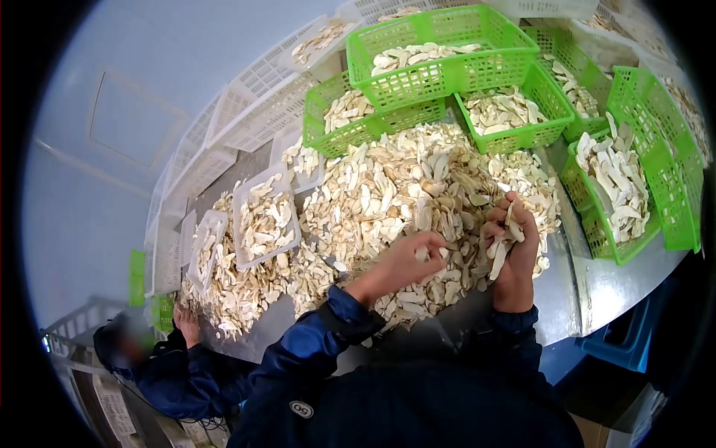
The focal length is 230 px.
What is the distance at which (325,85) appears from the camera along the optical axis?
1.820ft

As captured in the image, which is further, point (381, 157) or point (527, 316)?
point (381, 157)

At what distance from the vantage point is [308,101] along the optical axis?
0.552 meters

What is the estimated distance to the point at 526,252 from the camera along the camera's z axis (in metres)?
0.250

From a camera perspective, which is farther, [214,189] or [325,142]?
[214,189]

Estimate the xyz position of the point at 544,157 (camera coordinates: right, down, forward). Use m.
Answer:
(0.353, -0.130, 0.352)

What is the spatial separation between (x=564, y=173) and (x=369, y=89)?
1.284 feet

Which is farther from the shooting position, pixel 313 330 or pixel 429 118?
pixel 429 118

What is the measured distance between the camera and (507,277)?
10.49 inches

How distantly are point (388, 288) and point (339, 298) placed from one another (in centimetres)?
7.0

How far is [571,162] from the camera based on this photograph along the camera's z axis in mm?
267

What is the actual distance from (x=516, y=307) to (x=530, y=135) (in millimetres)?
294

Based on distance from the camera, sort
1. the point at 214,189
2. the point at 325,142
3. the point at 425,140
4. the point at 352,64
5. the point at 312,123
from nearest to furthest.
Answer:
1. the point at 352,64
2. the point at 425,140
3. the point at 325,142
4. the point at 312,123
5. the point at 214,189

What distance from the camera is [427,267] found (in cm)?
30.7

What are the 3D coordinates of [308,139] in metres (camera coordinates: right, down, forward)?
(-0.147, -0.195, 0.508)

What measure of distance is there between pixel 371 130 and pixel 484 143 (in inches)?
10.17

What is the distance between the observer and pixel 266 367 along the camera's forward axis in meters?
0.262

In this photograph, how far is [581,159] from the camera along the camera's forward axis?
0.230 metres

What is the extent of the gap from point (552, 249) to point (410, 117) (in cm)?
41.0

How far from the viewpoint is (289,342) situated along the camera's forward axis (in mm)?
296

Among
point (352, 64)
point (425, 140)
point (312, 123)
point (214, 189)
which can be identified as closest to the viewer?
point (352, 64)

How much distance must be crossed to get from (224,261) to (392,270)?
51.8cm

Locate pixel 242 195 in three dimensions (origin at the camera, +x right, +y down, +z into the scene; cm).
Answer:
(-39.9, -8.2, 63.1)
